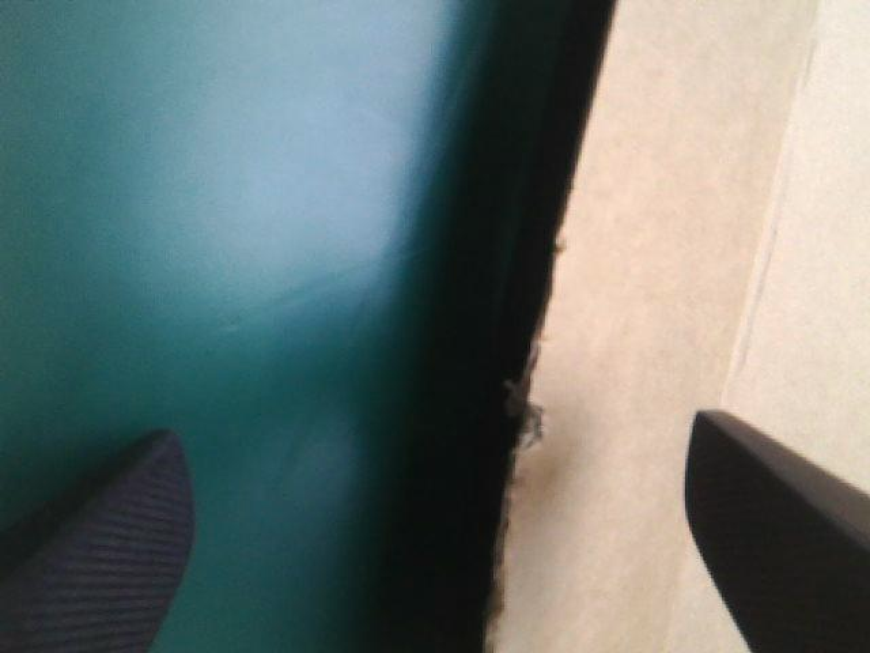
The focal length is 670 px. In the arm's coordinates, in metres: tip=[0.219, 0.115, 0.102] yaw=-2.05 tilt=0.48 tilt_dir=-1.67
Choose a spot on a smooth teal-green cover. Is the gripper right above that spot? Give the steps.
Smooth teal-green cover: at (258, 193)
Where the gripper would land: (372, 412)
Error right in the picture ≈ -0.021 m
Error up in the picture ≈ 0.049 m
Picture right, in the arm's axes = (cos(yaw), sin(yaw)) = (cos(-2.05), sin(-2.05)) = (-0.461, -0.887)
Picture up, in the arm's axes = (-sin(yaw), cos(yaw)) = (0.887, -0.461)
Move = error right * picture right + error up * picture up = -0.021 * (-0.461, -0.887) + 0.049 * (0.887, -0.461) = (0.053, -0.004) m
New position = tip + move = (0.219, 0.115) + (0.053, -0.004) = (0.272, 0.111) m
Length of the move = sqrt(0.053^2 + (-0.004)^2) = 0.053 m
Lined up (within 0.02 m)? 0.053 >= 0.02, so no
